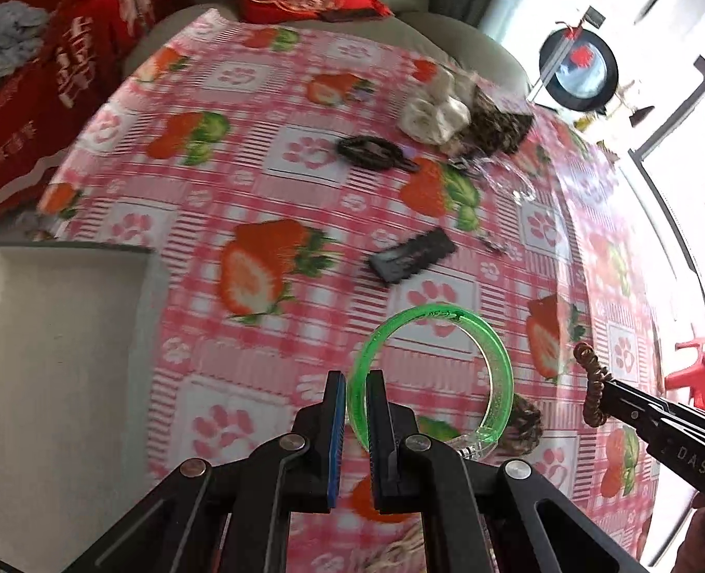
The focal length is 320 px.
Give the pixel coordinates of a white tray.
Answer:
(57, 358)

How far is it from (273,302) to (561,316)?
10.15 inches

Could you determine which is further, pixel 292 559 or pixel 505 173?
pixel 505 173

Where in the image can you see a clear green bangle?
[487,352]

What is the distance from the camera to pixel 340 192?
26.2 centimetres

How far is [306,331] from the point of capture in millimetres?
212

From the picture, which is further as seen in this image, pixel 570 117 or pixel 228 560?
pixel 570 117

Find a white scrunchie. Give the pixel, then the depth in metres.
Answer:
[433,111], 0.288 metres

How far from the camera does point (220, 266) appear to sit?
219 millimetres

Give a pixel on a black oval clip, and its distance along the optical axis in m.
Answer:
(371,151), 0.277 m

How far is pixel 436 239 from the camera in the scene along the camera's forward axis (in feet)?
0.83

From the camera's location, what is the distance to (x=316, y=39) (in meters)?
0.38

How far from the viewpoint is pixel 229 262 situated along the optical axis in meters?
0.22

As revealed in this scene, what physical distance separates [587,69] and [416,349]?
5.927 ft

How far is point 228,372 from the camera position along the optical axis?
0.629 feet

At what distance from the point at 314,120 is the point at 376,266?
0.586ft

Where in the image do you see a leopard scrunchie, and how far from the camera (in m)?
[500, 130], 0.309 m

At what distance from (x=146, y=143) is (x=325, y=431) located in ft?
1.06

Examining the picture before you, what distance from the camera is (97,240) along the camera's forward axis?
0.21m

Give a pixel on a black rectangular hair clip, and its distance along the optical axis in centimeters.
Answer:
(413, 255), 24.4 centimeters

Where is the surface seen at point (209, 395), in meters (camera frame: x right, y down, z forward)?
(-0.092, 0.069, 0.183)

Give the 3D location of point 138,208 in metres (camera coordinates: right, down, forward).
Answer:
(-0.182, -0.068, 0.224)

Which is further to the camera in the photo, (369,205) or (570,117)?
(570,117)
